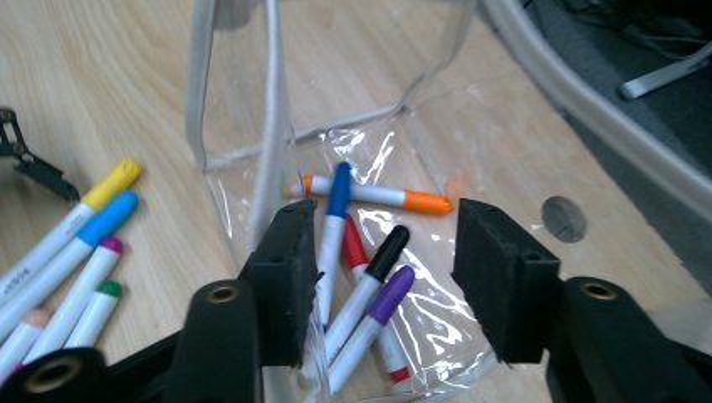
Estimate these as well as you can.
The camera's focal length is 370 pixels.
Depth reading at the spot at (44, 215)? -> 27.0 centimeters
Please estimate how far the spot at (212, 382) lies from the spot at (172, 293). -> 25.1 centimeters
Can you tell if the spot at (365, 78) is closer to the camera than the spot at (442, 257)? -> no
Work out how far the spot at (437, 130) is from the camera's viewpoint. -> 36.5 centimeters
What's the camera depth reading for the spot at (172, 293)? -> 26.7 centimeters
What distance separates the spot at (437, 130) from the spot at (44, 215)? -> 33.8 centimeters
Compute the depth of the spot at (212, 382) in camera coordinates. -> 4.8 centimeters
